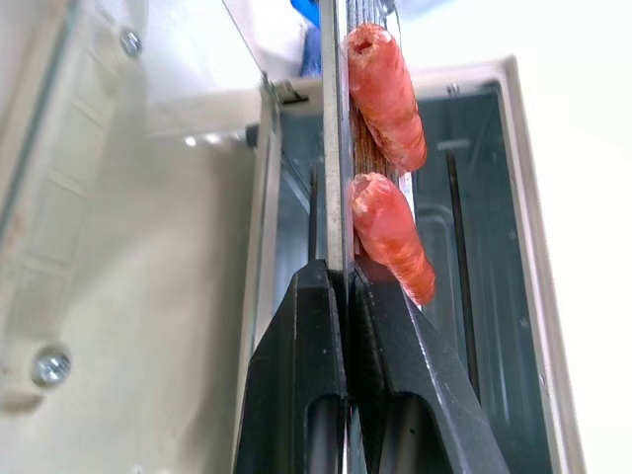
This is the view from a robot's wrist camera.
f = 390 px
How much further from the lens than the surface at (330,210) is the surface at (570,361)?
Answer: about 0.088 m
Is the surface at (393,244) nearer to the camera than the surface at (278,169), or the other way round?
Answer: the surface at (393,244)
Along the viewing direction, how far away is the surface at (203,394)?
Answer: about 0.241 m
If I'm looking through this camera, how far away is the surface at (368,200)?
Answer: about 0.091 m
